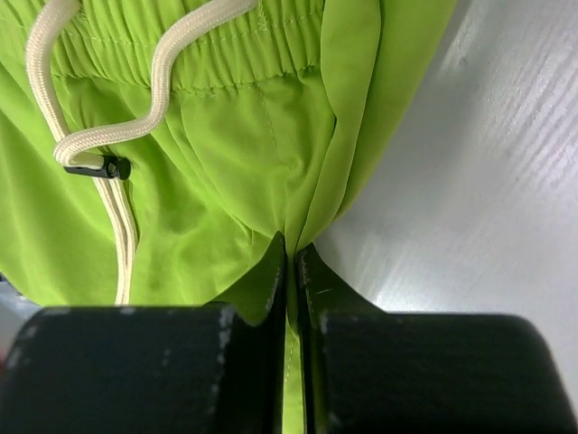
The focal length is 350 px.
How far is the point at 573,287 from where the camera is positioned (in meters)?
0.13

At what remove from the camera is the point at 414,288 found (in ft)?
0.52

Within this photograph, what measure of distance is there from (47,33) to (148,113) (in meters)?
0.04

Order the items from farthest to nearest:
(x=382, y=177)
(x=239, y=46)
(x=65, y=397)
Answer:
(x=382, y=177)
(x=239, y=46)
(x=65, y=397)

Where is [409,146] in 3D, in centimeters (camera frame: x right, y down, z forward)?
(4.6, -2.8, 13.3)

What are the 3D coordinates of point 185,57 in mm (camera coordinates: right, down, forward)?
(-34, -53, 112)

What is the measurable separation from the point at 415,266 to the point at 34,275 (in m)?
0.21

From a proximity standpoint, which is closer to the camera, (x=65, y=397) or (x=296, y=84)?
(x=65, y=397)

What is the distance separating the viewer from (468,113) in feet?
0.40

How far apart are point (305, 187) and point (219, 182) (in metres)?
0.03

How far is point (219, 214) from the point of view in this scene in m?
0.15

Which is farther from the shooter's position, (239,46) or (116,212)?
(116,212)

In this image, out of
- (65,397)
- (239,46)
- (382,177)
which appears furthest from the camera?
(382,177)

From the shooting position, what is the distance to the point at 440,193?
0.14 metres

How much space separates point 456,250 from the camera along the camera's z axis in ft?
0.47

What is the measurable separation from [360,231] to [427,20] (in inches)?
3.45

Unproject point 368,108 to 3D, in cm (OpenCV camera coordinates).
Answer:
(2.5, -3.5, 10.9)

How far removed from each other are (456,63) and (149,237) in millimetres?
146

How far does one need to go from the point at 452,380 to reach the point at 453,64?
0.12 meters

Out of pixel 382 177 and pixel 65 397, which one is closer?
pixel 65 397

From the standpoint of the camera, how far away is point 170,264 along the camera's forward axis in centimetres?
17.0

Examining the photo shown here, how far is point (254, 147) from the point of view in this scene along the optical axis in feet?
0.40

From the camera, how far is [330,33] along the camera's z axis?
0.10m
